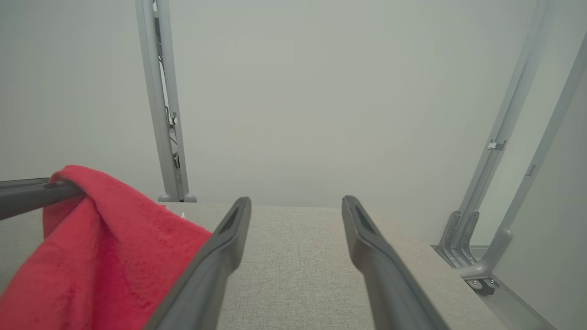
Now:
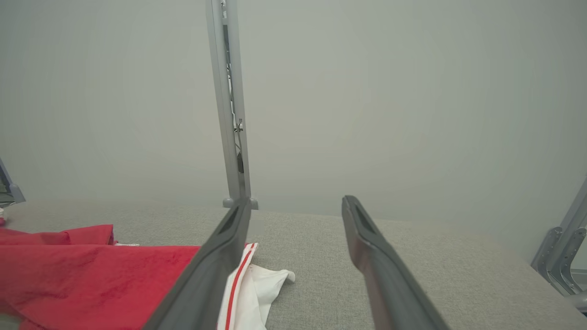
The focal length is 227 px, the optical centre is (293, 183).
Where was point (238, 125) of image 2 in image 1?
[173, 120]
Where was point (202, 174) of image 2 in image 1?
[133, 170]
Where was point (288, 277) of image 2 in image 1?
hidden
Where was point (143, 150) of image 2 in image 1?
[64, 144]
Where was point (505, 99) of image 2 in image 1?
[410, 104]
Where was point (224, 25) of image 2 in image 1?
[156, 18]
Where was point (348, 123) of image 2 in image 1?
[282, 121]
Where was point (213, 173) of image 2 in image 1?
[146, 168]
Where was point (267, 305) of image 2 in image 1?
hidden
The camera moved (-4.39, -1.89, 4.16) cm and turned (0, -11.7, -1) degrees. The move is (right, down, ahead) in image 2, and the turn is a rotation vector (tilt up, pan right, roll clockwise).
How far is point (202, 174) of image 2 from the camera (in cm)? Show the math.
Match in image 1: (133, 170)
Lens distortion: small
Without the rotation = (133, 170) rotated by (0, 11.7, 1) degrees = (195, 169)
Shift in x = 195 − 202 = -7 px, too small to triangulate
Estimated depth ≈ 74.0 cm
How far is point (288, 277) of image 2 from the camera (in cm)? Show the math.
Match in image 1: hidden, so can't triangulate
Estimated depth ≈ 27.2 cm
